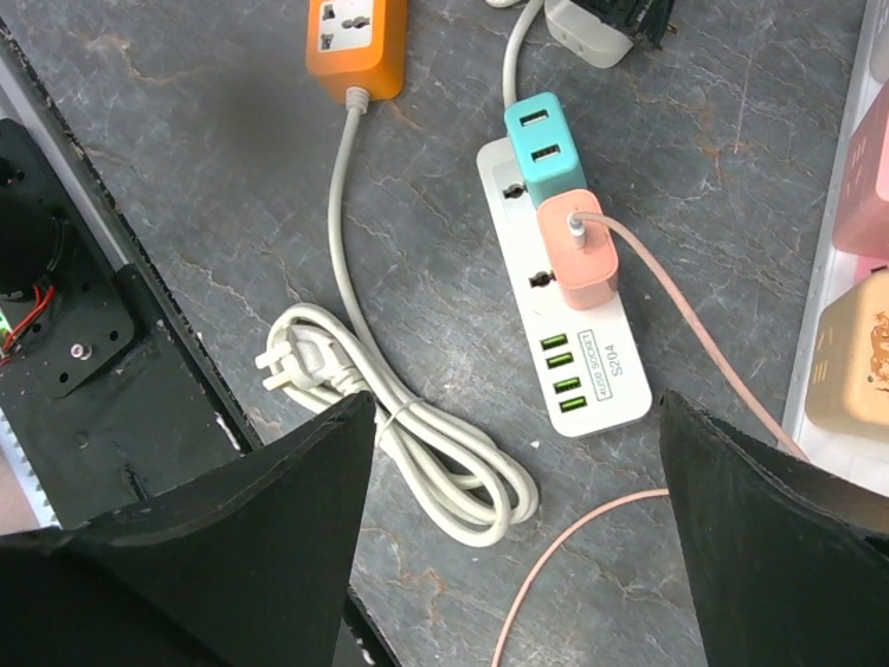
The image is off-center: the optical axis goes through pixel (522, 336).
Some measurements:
(1) Locate the teal adapter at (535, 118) in 3D relative to the camera. Output x, y, z in mm, where the axes are x forward, y right, z down.
Solution: (264, 6, -96)
(2) Determine the 3D coordinates of the white power strip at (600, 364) in the camera frame, defined as x forward, y right, z down, and express them in mm.
Solution: (284, 37, 14)
